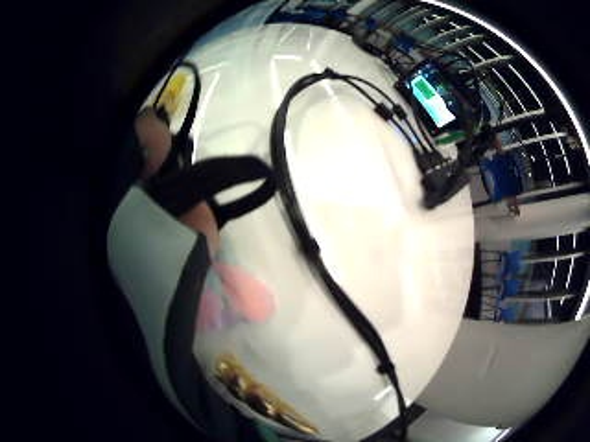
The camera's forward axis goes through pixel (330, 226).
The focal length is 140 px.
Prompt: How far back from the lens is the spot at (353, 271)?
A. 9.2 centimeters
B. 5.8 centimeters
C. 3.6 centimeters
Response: A

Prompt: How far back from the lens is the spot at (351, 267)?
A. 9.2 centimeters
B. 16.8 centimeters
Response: A

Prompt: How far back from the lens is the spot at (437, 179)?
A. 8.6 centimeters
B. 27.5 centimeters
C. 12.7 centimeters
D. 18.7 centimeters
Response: C

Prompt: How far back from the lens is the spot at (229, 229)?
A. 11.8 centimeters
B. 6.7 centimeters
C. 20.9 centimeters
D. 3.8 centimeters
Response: B

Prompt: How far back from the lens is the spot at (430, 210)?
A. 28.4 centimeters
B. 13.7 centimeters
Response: B

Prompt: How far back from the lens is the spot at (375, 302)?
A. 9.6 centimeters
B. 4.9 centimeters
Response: A

